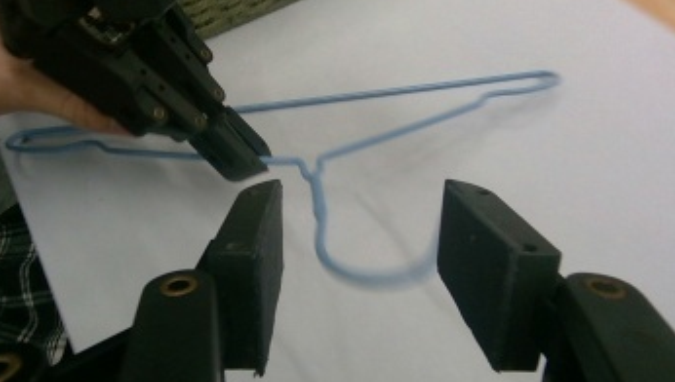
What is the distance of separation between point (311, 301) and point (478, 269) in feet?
0.57

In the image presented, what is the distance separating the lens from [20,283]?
30.6 centimetres

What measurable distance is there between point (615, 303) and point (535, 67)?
320 millimetres

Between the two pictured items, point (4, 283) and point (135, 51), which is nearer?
point (135, 51)

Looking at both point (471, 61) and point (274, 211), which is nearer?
point (274, 211)

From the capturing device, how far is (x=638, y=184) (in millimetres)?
292

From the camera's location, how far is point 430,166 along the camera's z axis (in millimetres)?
293

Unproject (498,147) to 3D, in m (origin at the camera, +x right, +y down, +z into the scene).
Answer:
(0.113, -0.031, 0.303)

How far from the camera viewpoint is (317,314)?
24.3 centimetres

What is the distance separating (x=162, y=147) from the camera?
0.963 ft

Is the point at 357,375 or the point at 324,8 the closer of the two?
the point at 357,375

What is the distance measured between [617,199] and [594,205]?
17mm

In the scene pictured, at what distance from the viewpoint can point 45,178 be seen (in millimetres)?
279

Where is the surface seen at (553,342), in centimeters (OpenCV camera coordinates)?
(3.6, 2.5, 7.1)

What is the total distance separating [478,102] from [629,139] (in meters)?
0.11

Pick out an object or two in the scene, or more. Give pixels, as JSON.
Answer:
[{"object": "hanger", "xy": [398, 90]}]

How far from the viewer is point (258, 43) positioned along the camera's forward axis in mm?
345

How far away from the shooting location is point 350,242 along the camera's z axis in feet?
0.87
